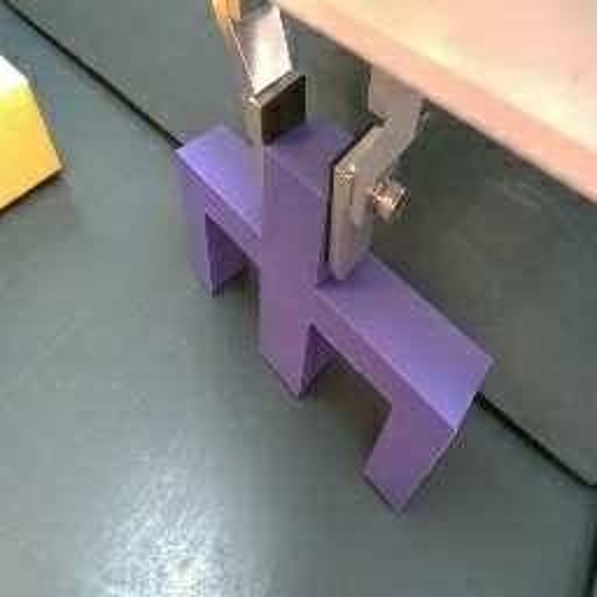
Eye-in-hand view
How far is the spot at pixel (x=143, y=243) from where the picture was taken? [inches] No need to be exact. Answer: 10
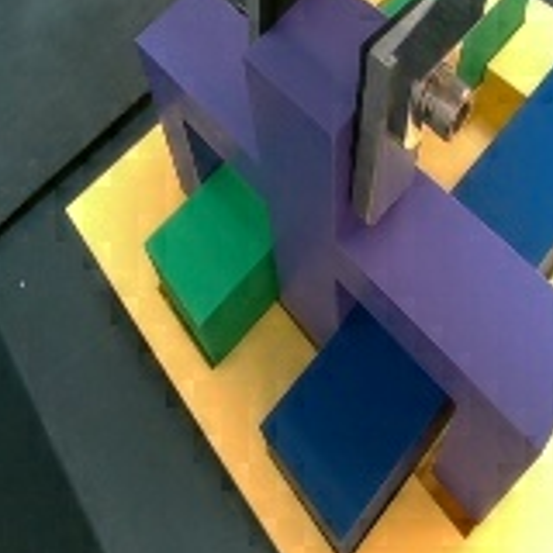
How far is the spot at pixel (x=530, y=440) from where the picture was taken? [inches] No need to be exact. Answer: 5
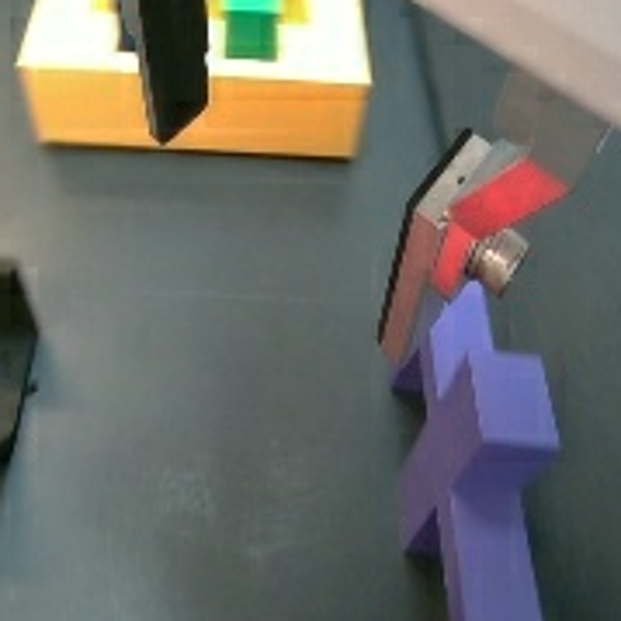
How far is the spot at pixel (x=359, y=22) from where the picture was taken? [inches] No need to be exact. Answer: 16
